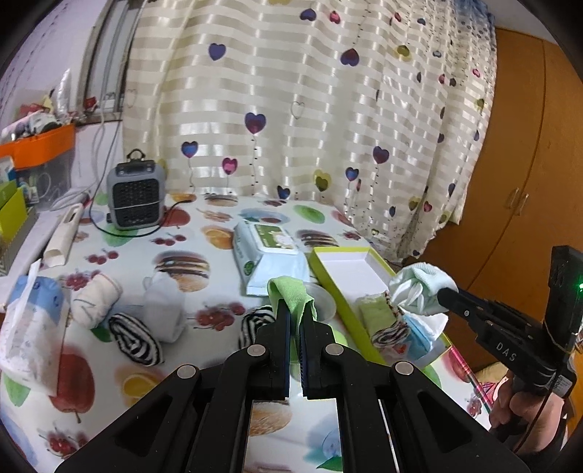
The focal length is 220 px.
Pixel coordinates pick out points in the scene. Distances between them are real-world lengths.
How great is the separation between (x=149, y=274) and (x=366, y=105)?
686 mm

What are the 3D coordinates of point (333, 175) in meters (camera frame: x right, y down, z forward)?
(0.140, -0.235, 0.697)

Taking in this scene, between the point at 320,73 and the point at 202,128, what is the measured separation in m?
0.360

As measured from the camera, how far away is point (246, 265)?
338 mm

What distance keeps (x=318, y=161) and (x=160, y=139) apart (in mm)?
482

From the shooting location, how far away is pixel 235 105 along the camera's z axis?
1.646 ft

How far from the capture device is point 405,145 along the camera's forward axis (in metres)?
0.703

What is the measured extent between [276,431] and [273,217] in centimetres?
47.1

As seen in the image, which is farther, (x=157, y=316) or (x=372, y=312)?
(x=372, y=312)

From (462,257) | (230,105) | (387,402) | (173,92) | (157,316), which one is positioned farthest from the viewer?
(462,257)

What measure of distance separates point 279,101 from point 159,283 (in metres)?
0.535

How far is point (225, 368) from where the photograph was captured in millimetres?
68

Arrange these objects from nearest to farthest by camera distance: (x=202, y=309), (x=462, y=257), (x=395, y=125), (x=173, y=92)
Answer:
(x=202, y=309)
(x=173, y=92)
(x=395, y=125)
(x=462, y=257)

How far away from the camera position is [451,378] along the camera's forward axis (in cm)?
25.6

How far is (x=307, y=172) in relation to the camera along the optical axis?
27.31 inches

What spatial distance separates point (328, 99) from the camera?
21.60 inches

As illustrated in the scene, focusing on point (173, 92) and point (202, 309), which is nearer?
point (202, 309)

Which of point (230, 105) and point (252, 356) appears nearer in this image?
point (252, 356)

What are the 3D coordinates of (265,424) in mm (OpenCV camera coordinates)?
(-26, 184, 179)

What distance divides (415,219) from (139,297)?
1080 mm

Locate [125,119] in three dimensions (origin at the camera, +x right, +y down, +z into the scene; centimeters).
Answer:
(-42.1, -32.4, 38.3)

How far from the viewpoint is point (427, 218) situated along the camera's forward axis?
881mm

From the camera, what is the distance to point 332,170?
69.2cm
